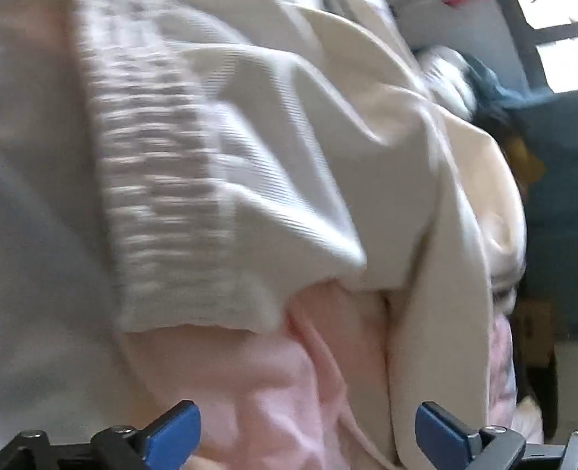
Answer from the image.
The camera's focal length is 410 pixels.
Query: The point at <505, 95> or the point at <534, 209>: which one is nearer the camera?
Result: the point at <505, 95>
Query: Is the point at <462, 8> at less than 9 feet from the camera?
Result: yes
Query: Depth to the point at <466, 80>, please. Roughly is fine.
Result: 4 feet
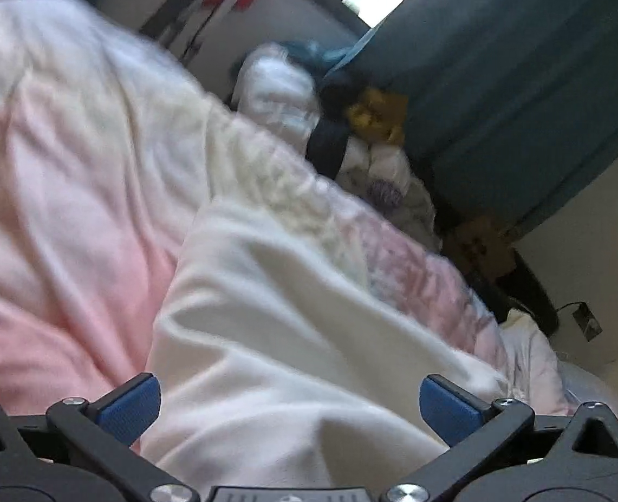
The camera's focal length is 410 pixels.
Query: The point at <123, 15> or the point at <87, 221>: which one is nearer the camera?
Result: the point at <87, 221>
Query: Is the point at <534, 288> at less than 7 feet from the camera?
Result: yes
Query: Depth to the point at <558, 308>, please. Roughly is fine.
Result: 6 feet
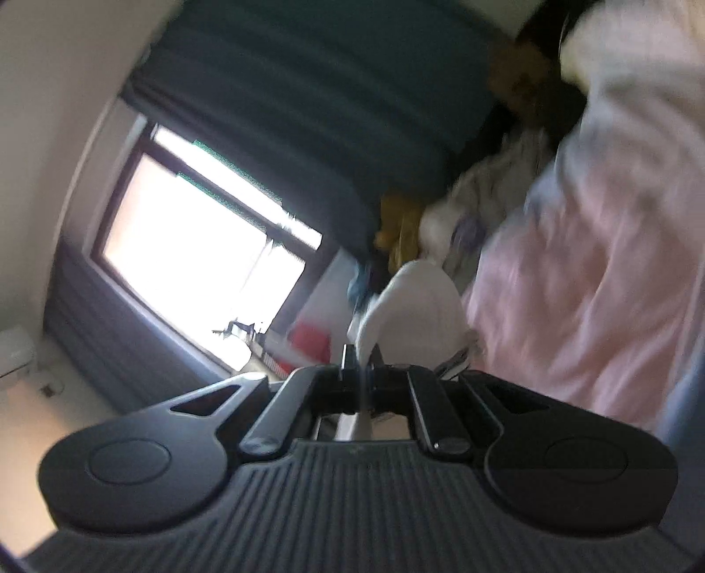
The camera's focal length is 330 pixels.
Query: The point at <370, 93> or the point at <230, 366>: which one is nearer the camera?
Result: the point at <370, 93>
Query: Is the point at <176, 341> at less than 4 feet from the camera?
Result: no
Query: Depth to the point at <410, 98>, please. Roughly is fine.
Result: 5 feet
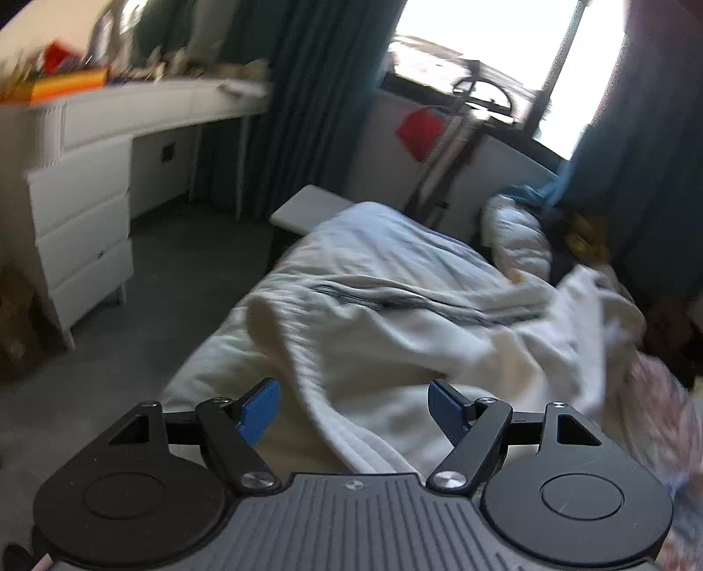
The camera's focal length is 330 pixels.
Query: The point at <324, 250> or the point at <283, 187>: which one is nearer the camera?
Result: the point at <324, 250>
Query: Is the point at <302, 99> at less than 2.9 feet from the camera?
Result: no
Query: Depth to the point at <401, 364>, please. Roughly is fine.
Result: 1 foot
